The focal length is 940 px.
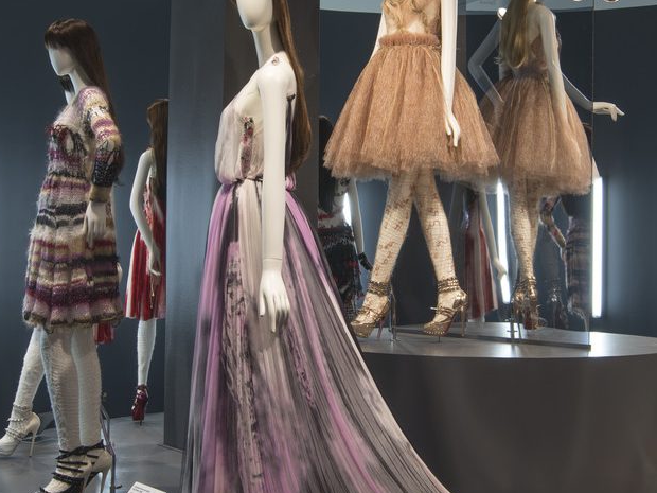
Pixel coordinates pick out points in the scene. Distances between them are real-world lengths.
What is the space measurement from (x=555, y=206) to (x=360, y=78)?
0.90 m

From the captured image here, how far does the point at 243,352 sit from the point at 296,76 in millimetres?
786

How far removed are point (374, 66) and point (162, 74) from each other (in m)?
3.58

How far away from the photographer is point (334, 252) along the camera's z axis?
454cm

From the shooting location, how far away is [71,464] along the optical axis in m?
3.31

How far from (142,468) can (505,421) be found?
4.95 ft

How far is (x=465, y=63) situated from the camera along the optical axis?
3.85m

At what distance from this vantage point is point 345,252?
15.0ft

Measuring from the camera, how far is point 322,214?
4540 millimetres

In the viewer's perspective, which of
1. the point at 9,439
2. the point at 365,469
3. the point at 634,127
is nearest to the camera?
the point at 365,469

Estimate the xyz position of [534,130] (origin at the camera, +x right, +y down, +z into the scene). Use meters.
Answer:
(0.78, -0.44, 3.51)

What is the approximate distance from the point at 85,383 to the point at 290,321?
3.69 ft

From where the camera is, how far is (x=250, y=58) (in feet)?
10.6

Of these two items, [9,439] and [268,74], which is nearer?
[268,74]

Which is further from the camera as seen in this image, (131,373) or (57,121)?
(131,373)

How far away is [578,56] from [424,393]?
1452 millimetres

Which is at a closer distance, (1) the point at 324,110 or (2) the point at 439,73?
(2) the point at 439,73

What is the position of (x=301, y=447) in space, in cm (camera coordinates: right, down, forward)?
(-7, 52, 249)

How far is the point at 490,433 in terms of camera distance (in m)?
2.99

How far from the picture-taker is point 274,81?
101 inches

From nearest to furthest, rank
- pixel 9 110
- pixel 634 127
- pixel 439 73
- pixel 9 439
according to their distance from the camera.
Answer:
1. pixel 439 73
2. pixel 9 439
3. pixel 9 110
4. pixel 634 127

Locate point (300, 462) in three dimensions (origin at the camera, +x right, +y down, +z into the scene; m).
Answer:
(-0.07, 0.56, 2.49)

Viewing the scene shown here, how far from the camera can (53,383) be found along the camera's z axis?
131 inches
